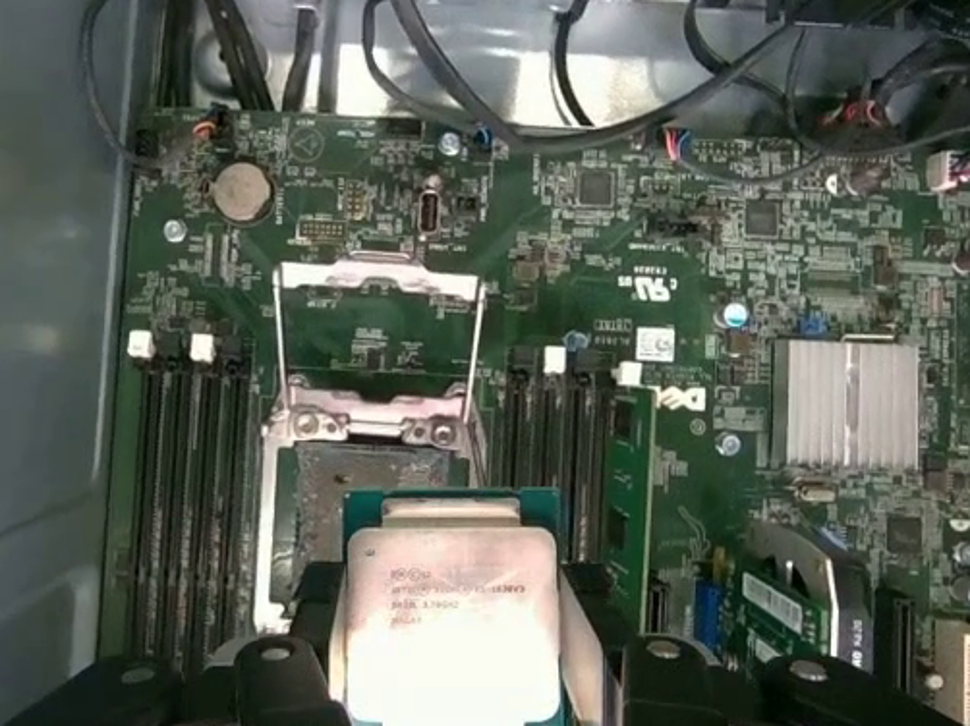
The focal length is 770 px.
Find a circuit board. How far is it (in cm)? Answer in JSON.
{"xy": [656, 277], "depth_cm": 26.5}
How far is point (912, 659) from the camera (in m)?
0.251
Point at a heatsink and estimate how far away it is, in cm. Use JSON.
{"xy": [845, 392], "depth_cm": 25.1}
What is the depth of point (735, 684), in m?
0.106
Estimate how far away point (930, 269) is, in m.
0.264
